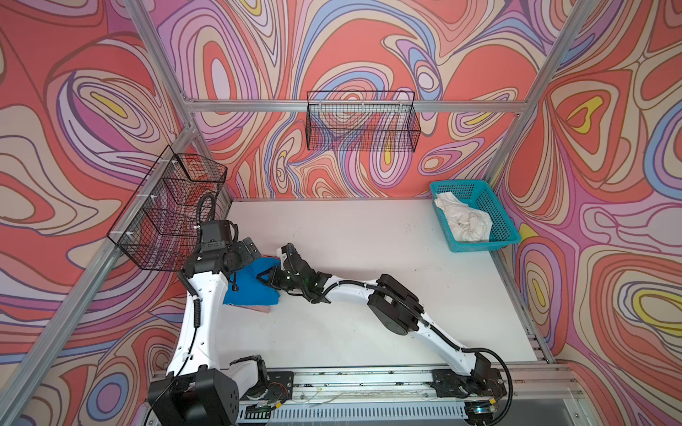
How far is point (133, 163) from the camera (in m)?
0.708
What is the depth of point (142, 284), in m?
0.740
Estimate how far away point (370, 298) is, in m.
0.610
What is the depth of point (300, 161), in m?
1.127
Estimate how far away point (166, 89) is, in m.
0.849
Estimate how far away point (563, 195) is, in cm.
79.0
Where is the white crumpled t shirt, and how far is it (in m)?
(467, 223), 1.093 m
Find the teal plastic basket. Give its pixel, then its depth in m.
(478, 194), 1.195 m
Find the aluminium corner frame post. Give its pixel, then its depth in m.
(166, 62), 0.806 m
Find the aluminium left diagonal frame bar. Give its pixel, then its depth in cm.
(96, 273), 56.2 cm
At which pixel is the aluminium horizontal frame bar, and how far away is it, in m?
(190, 106), 0.904 m
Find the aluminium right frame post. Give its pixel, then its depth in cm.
(559, 54), 79.4 cm
